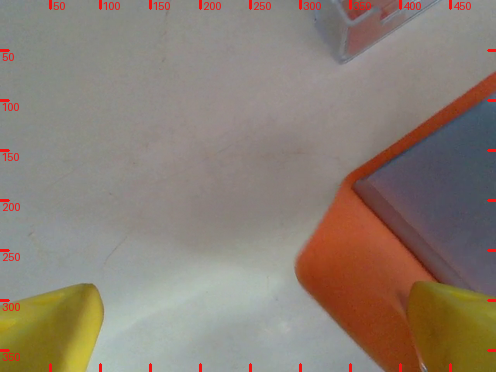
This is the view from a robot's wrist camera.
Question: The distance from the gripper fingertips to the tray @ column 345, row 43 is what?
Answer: I estimate 10.8cm.

